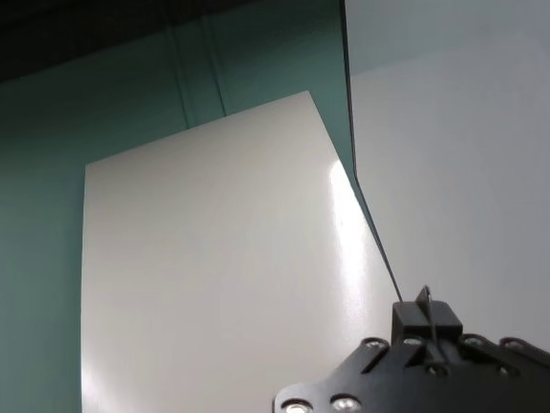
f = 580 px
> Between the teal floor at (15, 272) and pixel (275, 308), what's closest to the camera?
Should be pixel (275, 308).
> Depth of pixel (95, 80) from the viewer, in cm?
It's roughly 256.4 cm from the lens.
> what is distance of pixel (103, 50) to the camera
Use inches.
I'd estimate 104.0 in.
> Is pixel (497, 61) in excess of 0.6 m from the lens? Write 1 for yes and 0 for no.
0
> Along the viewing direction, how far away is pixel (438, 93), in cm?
Maybe 59.7 cm.
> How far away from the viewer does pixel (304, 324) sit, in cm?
It's about 156.3 cm away.
